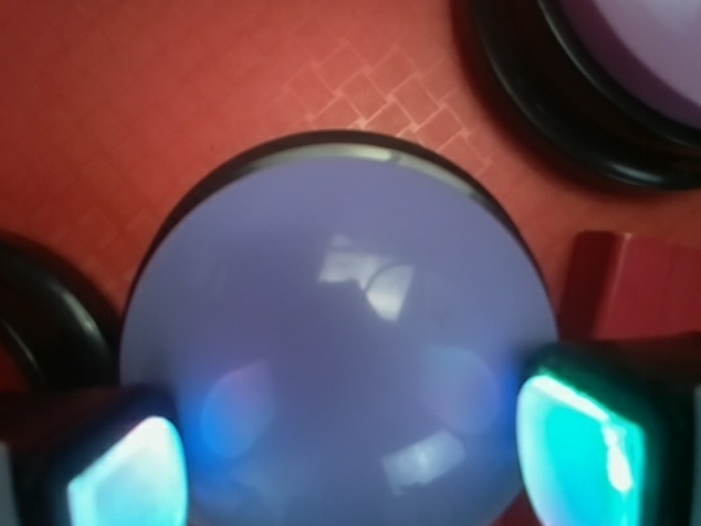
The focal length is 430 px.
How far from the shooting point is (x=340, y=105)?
0.283ft

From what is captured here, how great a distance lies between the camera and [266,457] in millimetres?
65

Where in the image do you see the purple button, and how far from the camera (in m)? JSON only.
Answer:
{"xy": [340, 330], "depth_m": 0.062}

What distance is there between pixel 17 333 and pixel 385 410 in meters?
0.063

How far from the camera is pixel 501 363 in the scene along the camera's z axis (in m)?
0.064

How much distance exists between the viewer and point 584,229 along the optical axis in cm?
9.1

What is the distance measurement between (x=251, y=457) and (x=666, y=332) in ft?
0.259

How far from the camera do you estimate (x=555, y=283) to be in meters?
0.091

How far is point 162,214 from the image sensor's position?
0.279 ft

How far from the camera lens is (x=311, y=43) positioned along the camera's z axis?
0.280 feet

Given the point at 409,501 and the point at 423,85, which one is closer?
the point at 409,501

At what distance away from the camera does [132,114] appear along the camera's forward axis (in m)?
0.084

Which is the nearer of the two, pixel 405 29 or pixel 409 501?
pixel 409 501

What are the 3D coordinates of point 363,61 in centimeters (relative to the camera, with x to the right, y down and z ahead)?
(0.3, -4.1, 8.6)

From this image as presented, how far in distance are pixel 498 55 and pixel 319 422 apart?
7.0 centimetres

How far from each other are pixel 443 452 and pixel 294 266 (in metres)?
0.036

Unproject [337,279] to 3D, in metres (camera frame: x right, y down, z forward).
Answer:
(-0.002, 0.002, 0.062)
